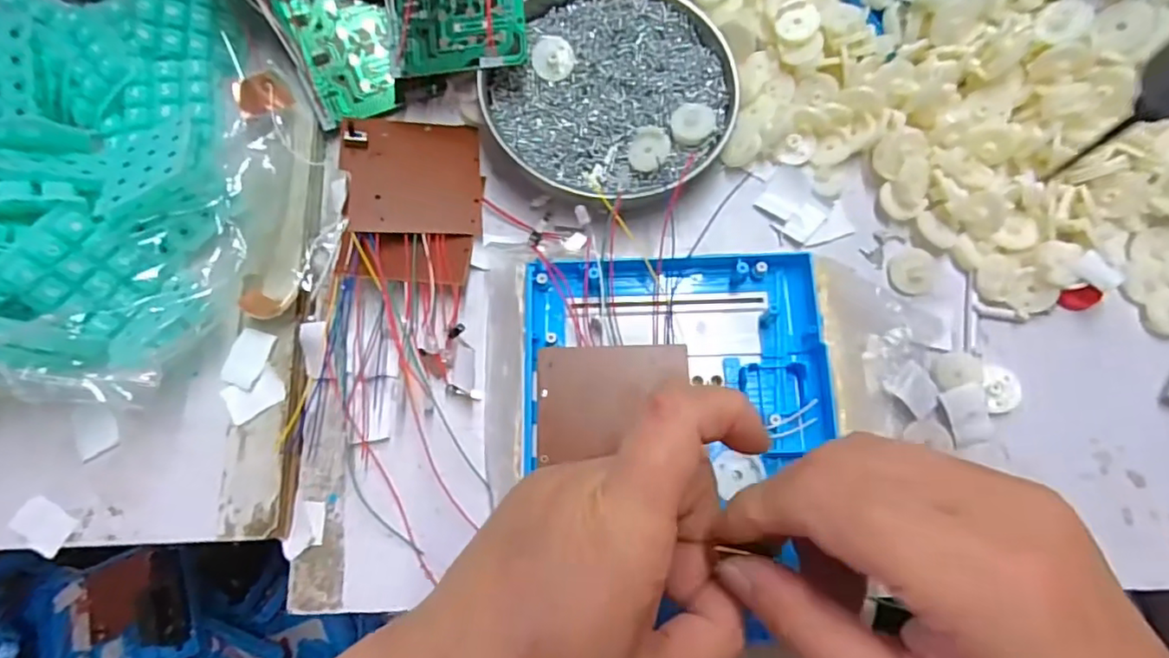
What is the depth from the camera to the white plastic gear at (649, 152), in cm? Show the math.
Opposite edges: (649, 125), (649, 172)
Physical size across the line of sight ≈ 2.5 cm
Apparent size = 172 - 125 = 47 px
Focal length ≈ 600 px
Distance from the camera = focal length × physical size / apparent size = 600 × 2.5 / 47 = 31.9 cm
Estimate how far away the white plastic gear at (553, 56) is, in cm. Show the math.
Opposite edges: (552, 35), (552, 82)
Physical size across the line of sight ≈ 2.6 cm
Apparent size = 82 - 35 = 47 px
Distance from the camera = focal length × physical size / apparent size = 600 × 2.6 / 47 = 33.2 cm
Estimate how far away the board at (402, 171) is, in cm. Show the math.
Opposite edges: (341, 168), (480, 168)
Physical size across the line of sight ≈ 7.5 cm
Apparent size = 480 - 341 = 139 px
Distance from the camera = focal length × physical size / apparent size = 600 × 7.5 / 139 = 32.4 cm
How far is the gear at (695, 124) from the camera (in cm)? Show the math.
Opposite edges: (669, 124), (716, 124)
Physical size across the line of sight ≈ 2.5 cm
Apparent size = 716 - 669 = 47 px
Distance from the camera = focal length × physical size / apparent size = 600 × 2.5 / 47 = 31.9 cm
